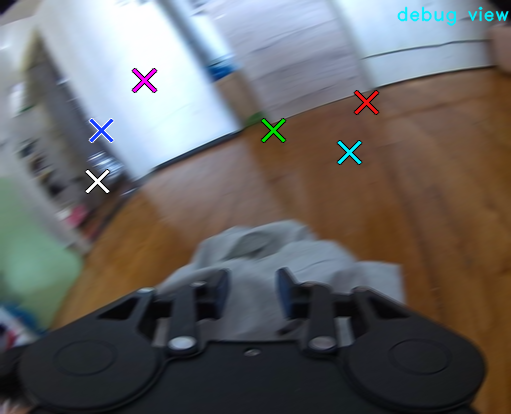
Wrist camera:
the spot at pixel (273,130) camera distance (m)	0.794
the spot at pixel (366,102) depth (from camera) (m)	0.610
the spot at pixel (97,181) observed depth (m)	1.989
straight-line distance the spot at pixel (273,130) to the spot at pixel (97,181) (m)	1.982
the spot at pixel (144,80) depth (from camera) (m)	0.956
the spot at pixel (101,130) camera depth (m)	1.245
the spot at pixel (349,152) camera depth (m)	0.455
